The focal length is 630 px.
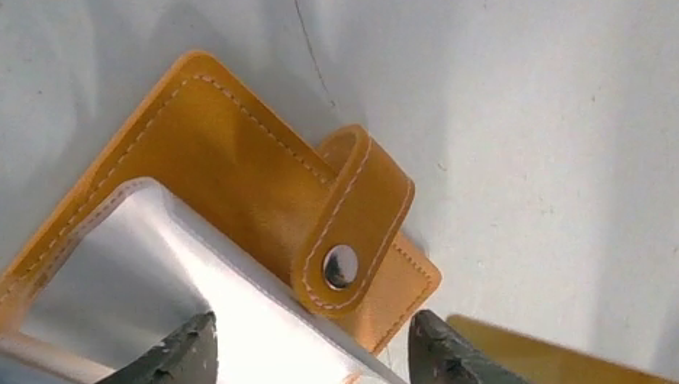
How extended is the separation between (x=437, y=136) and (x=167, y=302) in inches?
3.23

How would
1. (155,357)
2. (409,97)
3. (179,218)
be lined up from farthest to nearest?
(409,97) → (179,218) → (155,357)

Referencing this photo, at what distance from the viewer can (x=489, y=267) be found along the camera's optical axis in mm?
205

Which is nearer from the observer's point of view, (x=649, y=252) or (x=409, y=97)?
(x=409, y=97)

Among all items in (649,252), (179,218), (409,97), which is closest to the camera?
(179,218)

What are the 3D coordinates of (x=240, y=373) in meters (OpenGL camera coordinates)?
(-0.026, -0.048, -0.161)

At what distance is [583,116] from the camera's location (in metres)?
0.202

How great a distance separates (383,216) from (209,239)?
1.51 inches

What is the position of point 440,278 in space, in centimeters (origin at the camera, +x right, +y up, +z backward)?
(3.1, -2.7, -19.2)

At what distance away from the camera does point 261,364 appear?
164 millimetres

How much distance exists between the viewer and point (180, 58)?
123mm

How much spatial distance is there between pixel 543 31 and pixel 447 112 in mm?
37

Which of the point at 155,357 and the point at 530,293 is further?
the point at 530,293

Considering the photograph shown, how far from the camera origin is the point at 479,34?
6.48 inches

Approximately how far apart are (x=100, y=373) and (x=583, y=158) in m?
0.163

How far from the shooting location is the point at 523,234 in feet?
0.682

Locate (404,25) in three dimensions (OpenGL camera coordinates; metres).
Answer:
(0.015, 0.039, -0.150)

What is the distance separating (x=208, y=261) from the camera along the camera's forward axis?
0.461 ft

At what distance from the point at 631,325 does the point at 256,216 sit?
210mm

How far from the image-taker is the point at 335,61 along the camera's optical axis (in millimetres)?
144

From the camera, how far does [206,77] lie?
126 mm

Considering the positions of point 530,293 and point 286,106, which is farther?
point 530,293

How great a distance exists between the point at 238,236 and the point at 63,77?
2.00 inches
